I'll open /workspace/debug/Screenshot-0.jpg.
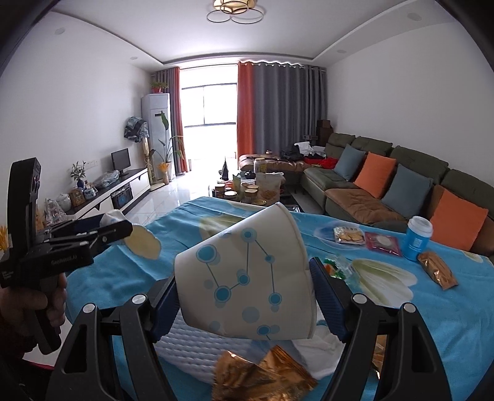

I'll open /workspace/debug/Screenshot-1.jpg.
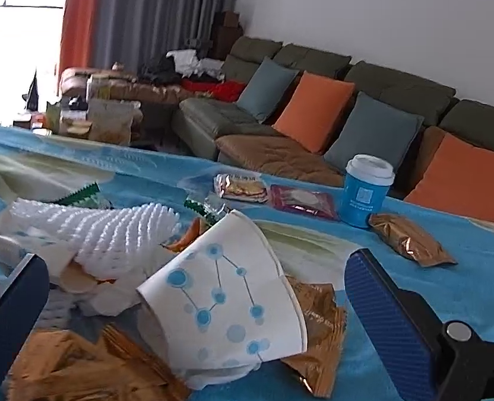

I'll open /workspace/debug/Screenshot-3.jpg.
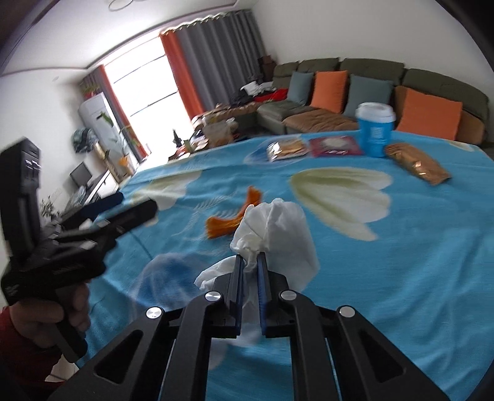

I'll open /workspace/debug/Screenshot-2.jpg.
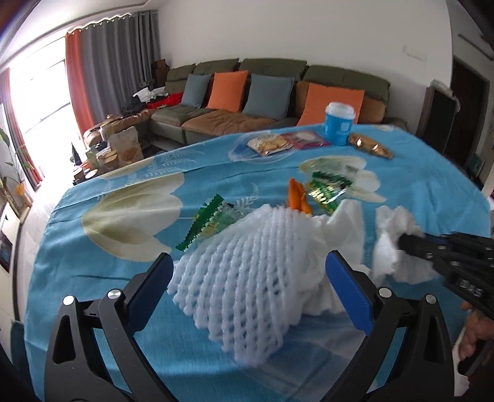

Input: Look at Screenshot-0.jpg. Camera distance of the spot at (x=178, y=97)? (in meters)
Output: about 3.11 meters
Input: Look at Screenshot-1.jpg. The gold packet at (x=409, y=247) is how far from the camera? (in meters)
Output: about 0.38 meters
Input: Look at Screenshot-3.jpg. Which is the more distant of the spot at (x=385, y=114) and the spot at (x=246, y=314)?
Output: the spot at (x=385, y=114)
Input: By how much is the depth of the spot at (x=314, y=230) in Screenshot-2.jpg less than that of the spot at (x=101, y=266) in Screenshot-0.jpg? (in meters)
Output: 0.11 meters
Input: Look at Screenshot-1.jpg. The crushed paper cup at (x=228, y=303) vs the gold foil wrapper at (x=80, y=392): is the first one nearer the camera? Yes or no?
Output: no
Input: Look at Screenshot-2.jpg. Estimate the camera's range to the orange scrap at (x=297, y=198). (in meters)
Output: about 0.20 meters
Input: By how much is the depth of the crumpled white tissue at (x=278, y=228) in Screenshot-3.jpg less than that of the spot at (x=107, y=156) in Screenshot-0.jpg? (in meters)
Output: 2.00 meters
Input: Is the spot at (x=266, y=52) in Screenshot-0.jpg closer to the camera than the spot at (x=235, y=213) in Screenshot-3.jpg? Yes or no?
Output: no
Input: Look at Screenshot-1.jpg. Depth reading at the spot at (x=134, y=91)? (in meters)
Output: about 2.33 meters
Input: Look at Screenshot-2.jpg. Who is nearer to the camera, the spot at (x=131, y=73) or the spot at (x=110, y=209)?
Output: the spot at (x=110, y=209)
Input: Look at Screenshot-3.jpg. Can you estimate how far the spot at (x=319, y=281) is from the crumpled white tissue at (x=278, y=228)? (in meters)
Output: about 0.06 meters
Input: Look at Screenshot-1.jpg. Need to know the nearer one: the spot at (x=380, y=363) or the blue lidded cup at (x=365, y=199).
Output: the spot at (x=380, y=363)
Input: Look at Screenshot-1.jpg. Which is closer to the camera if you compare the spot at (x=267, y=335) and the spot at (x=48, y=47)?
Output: the spot at (x=267, y=335)
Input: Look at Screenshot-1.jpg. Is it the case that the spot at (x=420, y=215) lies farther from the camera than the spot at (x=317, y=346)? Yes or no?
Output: yes
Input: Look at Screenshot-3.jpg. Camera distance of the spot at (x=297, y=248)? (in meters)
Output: about 0.11 meters
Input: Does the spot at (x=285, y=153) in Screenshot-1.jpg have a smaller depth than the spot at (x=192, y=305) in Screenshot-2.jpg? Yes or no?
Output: no
